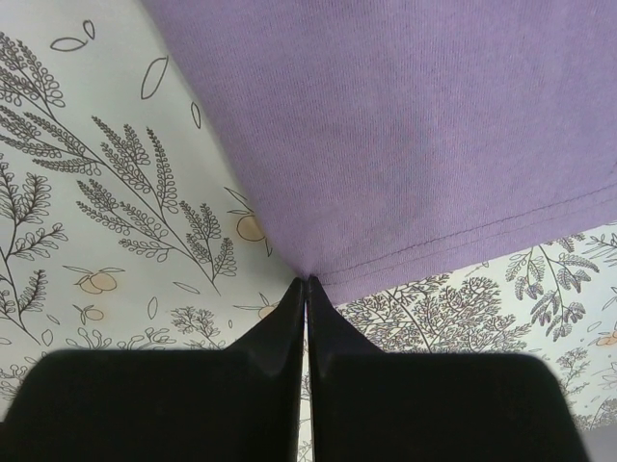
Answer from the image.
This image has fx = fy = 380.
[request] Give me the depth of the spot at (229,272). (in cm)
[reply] about 14.3 centimetres
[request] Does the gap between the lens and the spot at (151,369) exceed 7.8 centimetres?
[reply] no
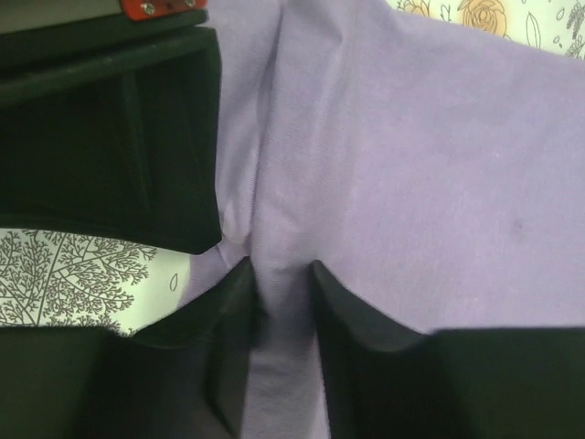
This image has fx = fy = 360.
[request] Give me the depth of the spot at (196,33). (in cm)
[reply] about 7.8 centimetres
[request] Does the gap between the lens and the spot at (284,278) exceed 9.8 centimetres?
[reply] yes
